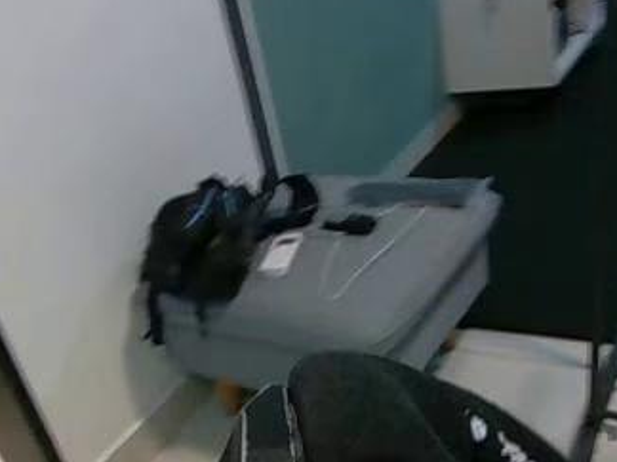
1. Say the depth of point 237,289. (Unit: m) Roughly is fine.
1.22 m
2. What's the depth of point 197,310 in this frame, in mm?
1234 mm
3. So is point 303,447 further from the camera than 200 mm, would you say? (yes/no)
no
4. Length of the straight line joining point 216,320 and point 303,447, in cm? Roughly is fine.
116 cm
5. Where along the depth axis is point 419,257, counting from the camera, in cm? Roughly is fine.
122 cm
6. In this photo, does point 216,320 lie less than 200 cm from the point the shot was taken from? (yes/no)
yes
